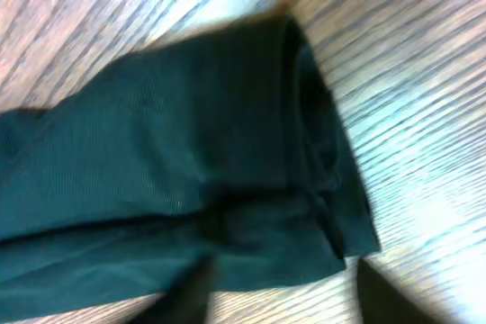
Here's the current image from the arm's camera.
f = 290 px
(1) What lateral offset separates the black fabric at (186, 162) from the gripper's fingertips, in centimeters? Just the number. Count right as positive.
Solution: -4.1
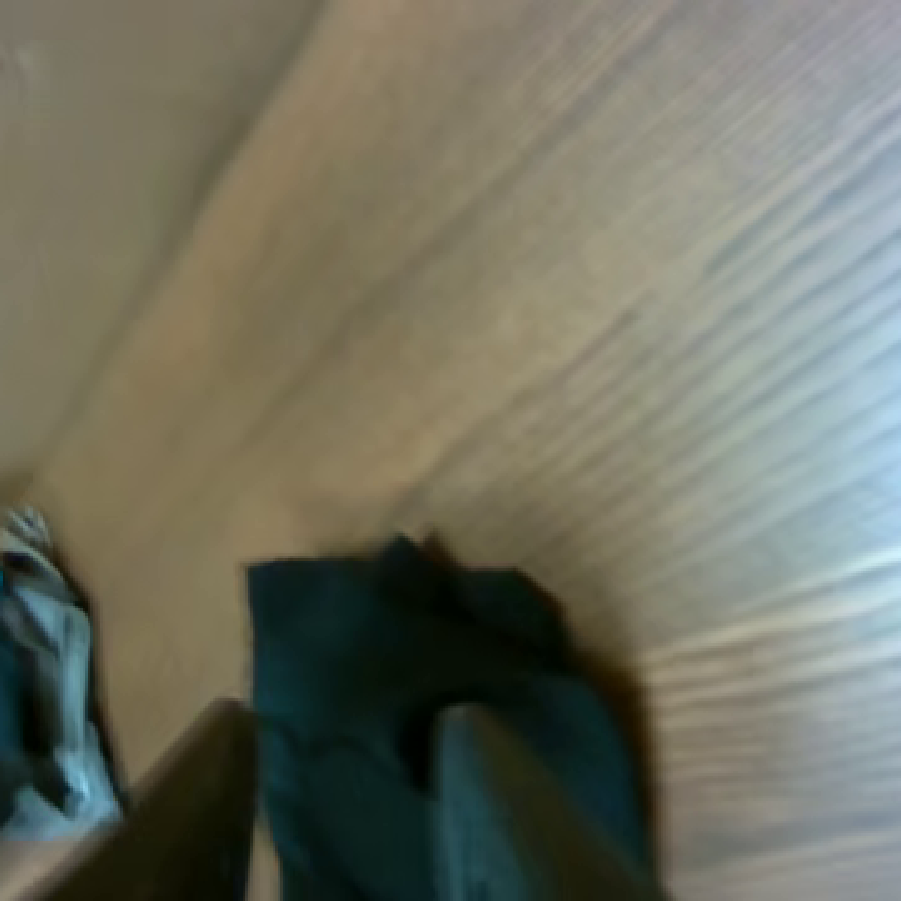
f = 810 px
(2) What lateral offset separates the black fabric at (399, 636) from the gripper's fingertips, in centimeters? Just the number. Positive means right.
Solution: 2.5
